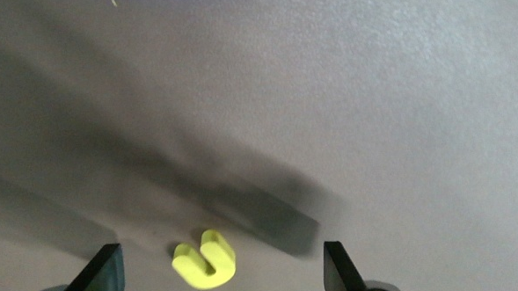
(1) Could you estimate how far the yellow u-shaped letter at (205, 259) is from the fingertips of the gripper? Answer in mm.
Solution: 13 mm
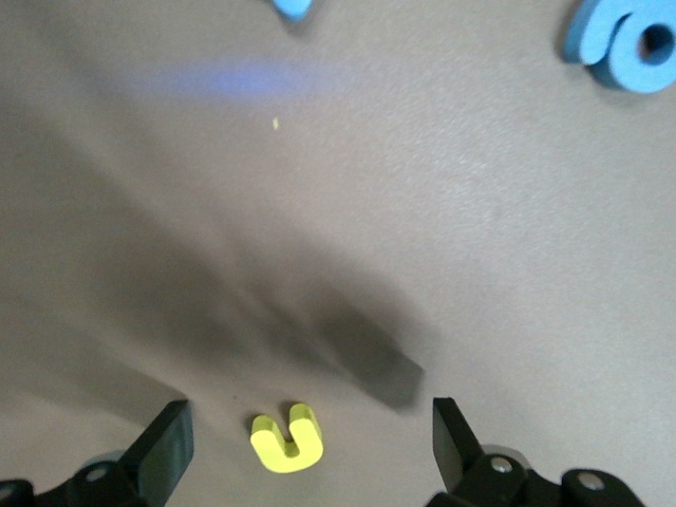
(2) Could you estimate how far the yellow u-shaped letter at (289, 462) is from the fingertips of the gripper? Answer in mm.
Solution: 23 mm
